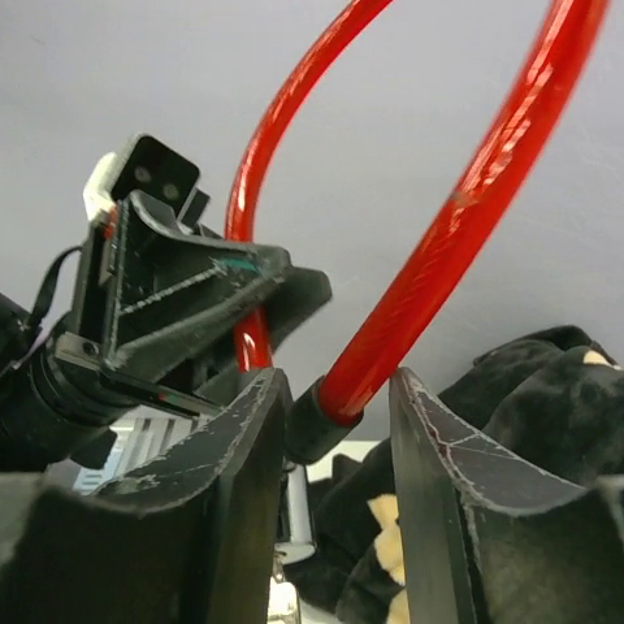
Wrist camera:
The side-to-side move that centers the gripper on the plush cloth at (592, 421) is 7.9in to the right.
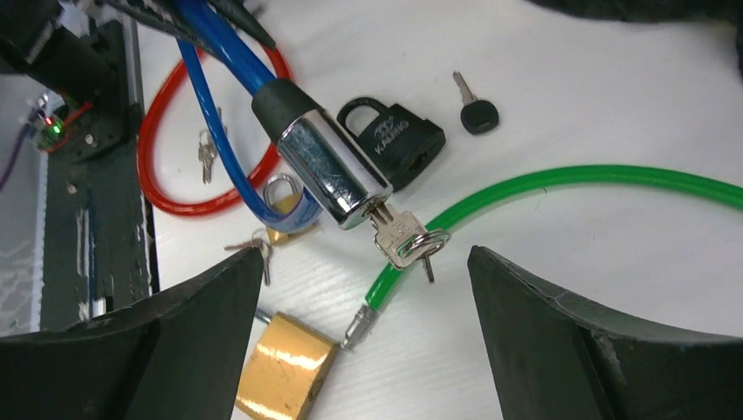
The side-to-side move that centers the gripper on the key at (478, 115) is 3.3in to the right.
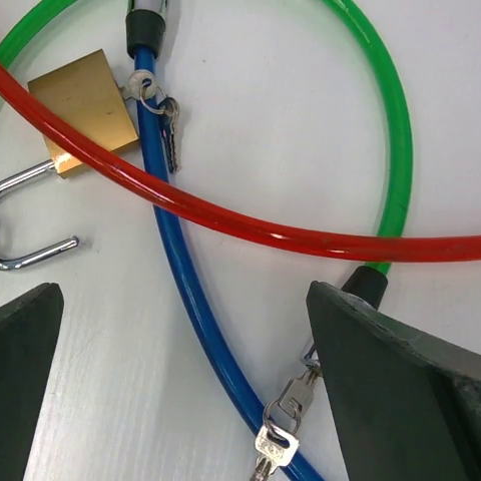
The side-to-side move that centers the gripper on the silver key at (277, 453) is 1.7in to the right.
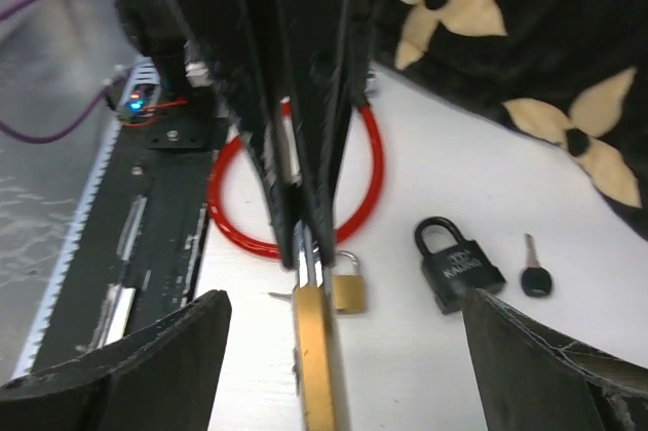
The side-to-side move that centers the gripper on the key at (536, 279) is 6.3in to the right.
